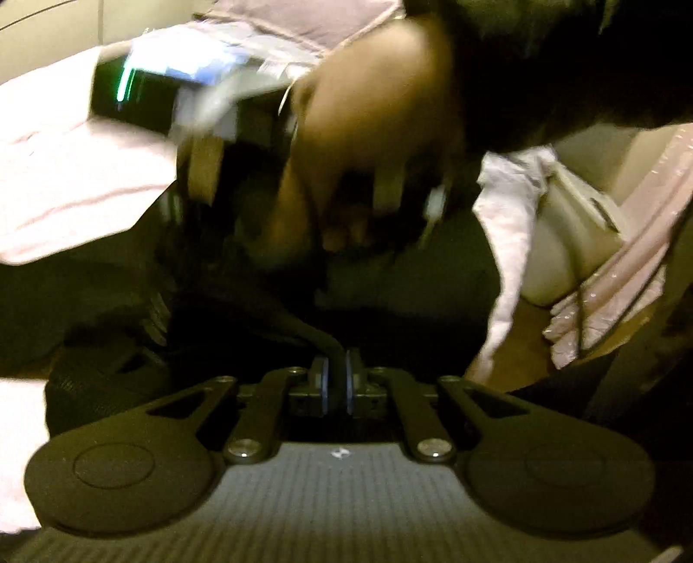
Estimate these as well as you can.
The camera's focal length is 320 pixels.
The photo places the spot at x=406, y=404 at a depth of 8.5 cm.
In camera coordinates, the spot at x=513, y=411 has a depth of 7.8 cm.
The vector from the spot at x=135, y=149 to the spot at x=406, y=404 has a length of 52.4 cm.
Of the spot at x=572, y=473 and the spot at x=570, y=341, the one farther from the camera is the spot at x=570, y=341.
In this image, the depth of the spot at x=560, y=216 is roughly 100.1 cm.
